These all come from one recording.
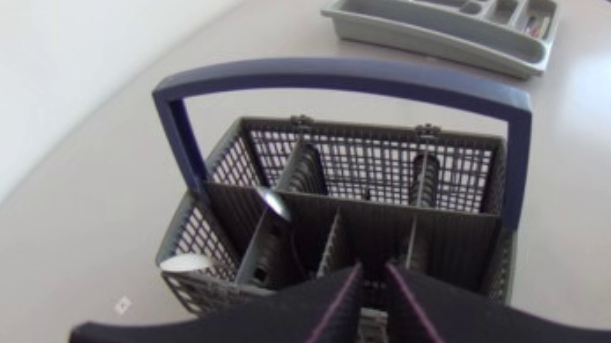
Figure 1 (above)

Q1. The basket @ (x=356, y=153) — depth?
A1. 12.3 in

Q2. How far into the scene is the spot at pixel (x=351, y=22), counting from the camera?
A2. 23.4 in

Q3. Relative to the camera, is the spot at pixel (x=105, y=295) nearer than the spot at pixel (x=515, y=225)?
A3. nope

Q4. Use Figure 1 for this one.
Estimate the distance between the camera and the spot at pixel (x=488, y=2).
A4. 22.7 in

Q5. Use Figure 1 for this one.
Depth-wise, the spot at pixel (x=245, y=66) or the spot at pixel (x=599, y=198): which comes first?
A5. the spot at pixel (x=245, y=66)

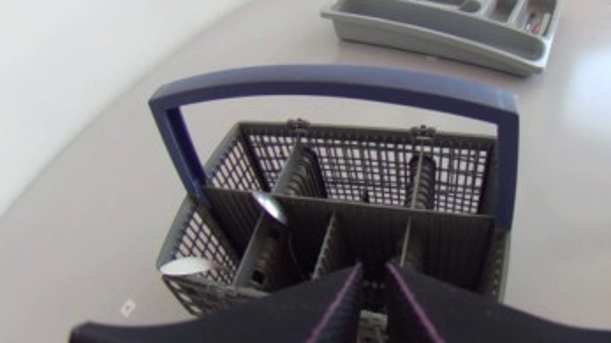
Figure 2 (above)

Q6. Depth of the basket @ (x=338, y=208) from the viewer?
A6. 10.3 in

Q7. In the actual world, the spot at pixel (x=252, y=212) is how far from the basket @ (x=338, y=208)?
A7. 2.7 in

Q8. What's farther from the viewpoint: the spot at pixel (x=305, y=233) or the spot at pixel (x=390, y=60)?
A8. the spot at pixel (x=390, y=60)

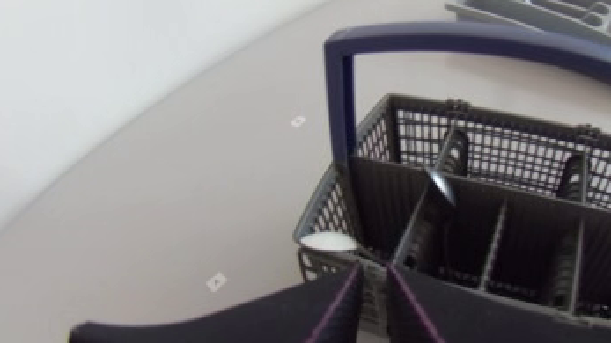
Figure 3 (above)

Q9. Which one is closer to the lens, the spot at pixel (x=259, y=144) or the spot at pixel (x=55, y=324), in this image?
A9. the spot at pixel (x=55, y=324)

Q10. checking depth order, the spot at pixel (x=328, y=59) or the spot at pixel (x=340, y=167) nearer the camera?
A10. the spot at pixel (x=328, y=59)

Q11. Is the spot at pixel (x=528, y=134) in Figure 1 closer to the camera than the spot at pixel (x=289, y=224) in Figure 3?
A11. yep

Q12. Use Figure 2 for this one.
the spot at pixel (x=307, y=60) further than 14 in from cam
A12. yep

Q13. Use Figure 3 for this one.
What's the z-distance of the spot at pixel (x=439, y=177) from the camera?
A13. 9.1 in

